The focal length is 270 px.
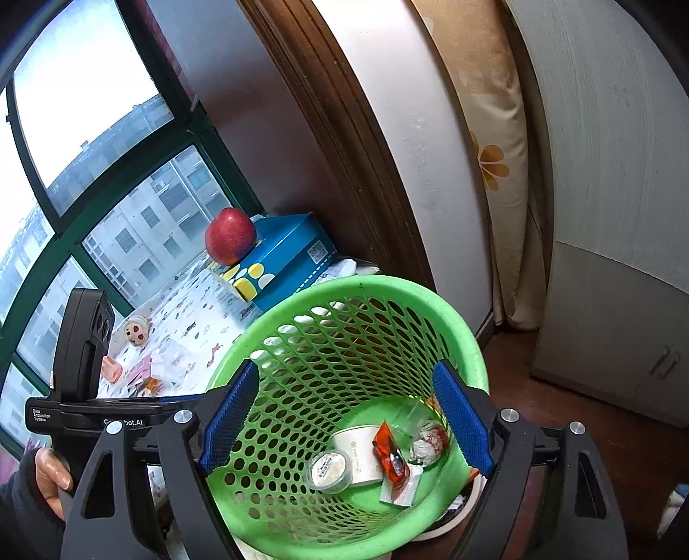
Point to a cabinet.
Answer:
(612,345)

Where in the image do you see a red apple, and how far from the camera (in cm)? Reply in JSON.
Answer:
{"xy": [231, 236], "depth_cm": 36.6}

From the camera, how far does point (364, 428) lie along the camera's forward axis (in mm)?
345

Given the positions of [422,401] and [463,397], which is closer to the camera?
[463,397]

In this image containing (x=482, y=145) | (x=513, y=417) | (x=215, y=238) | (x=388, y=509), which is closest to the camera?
(x=513, y=417)

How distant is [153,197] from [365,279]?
90.6 cm

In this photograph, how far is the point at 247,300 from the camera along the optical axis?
0.344 m

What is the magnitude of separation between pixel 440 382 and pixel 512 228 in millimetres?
540

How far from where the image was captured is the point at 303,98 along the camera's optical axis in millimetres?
234

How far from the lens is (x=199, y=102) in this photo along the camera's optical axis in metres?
0.649

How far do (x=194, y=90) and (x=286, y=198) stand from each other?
0.328 metres

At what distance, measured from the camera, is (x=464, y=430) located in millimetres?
80

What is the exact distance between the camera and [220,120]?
0.384 m

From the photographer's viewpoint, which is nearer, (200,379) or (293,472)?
(293,472)

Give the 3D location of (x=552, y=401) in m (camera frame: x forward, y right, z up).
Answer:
(0.543, 0.605, -0.314)

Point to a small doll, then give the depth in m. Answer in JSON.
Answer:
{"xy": [137, 331], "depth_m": 0.604}

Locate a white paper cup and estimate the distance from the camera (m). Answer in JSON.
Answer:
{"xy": [360, 447], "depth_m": 0.323}

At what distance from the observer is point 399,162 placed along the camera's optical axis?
359 mm

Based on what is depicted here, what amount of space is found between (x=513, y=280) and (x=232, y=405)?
0.734 m

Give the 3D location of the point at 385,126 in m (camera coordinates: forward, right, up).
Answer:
(0.324, 0.060, 0.241)

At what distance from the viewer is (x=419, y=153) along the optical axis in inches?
15.10

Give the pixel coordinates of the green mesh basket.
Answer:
(452,318)

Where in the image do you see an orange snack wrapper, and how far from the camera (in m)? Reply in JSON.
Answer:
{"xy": [391, 454], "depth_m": 0.279}
